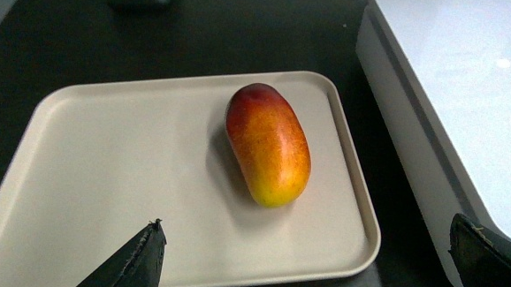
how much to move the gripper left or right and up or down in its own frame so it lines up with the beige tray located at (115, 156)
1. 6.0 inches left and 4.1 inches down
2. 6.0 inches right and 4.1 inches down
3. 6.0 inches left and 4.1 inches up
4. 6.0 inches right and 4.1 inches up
1. 6.0 inches left and 4.1 inches down
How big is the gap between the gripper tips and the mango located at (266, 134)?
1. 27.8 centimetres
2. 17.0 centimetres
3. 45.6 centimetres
2. 17.0 centimetres
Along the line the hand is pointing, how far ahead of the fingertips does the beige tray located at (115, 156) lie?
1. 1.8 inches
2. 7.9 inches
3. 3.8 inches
2. 7.9 inches
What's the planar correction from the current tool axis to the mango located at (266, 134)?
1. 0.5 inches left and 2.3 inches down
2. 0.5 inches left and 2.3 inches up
1. 0.5 inches left and 2.3 inches down
